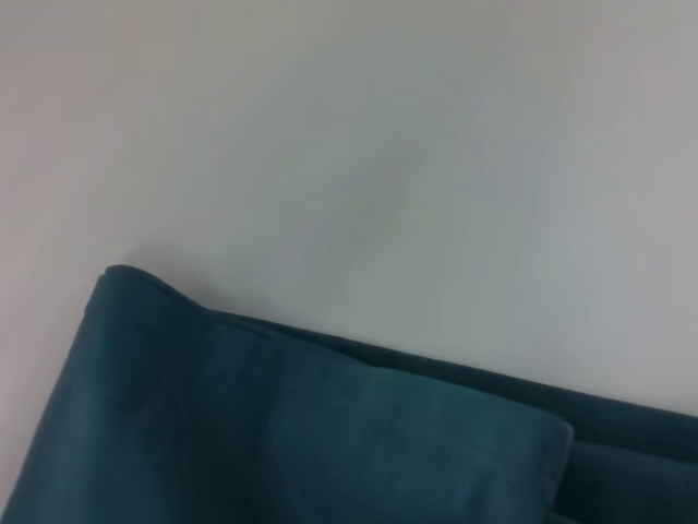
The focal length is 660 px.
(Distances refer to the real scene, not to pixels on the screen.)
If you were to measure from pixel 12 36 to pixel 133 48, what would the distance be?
0.359ft

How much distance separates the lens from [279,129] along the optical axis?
35.5 cm

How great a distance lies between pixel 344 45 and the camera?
372mm

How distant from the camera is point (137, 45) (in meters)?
0.42

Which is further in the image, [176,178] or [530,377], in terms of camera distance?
[176,178]

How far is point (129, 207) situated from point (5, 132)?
126 millimetres

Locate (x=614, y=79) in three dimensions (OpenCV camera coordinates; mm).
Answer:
(122, -87, 315)

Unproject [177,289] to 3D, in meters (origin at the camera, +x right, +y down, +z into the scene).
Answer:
(-0.087, 0.013, 0.321)

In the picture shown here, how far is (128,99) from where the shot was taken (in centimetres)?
39.9

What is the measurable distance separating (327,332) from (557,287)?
99 millimetres

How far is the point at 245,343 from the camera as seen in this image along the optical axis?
29.4 centimetres

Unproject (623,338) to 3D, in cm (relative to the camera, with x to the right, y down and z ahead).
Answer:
(10.3, 2.9, 25.6)

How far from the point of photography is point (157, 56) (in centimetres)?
41.1

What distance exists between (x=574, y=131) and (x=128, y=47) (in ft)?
0.92

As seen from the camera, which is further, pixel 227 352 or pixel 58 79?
pixel 58 79

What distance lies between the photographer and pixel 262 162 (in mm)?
348

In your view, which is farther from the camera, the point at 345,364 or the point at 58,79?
the point at 58,79

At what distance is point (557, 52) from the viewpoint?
0.33 metres

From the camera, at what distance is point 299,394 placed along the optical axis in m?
0.28

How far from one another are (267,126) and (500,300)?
163 mm

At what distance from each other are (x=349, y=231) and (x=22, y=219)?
0.19 metres
